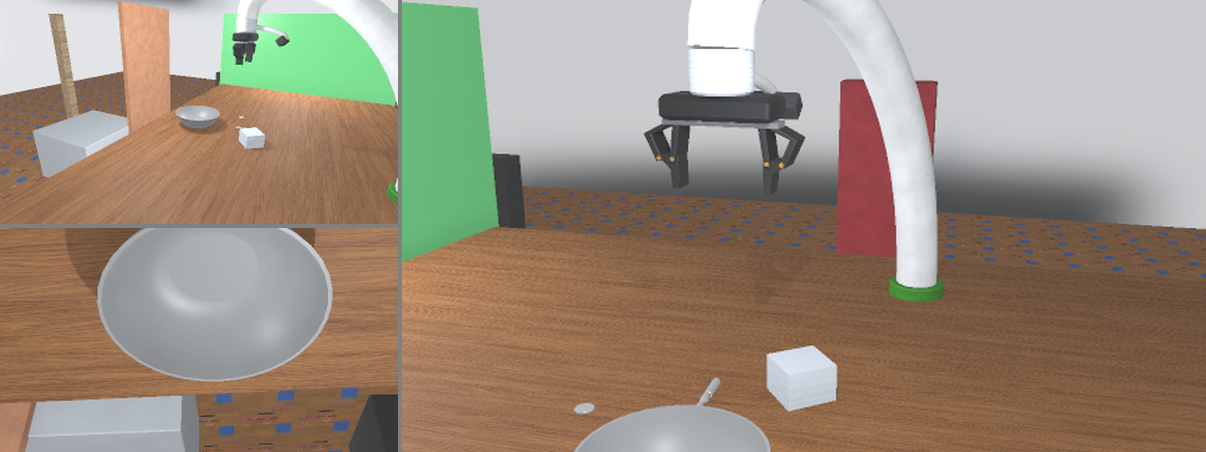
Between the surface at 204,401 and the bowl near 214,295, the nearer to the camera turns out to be the bowl near 214,295.
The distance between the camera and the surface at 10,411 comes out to 137.0 centimetres.
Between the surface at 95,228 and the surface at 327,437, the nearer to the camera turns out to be the surface at 95,228.
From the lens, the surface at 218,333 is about 44.6 centimetres away.
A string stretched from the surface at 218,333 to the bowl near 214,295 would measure 3.6 centimetres.
